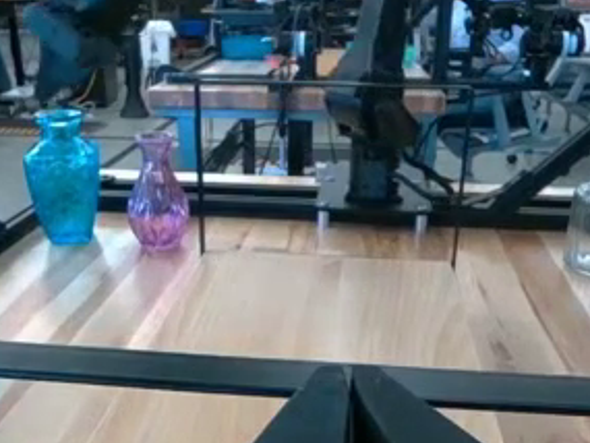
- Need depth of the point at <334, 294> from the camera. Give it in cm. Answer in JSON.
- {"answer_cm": 58.0}
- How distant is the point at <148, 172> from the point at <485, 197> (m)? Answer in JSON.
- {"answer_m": 0.370}
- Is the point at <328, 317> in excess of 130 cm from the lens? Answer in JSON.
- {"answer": false}
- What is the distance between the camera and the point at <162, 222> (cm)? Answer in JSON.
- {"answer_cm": 66.4}
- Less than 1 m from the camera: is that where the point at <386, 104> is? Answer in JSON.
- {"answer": true}
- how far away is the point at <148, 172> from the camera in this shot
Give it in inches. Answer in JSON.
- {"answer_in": 26.2}
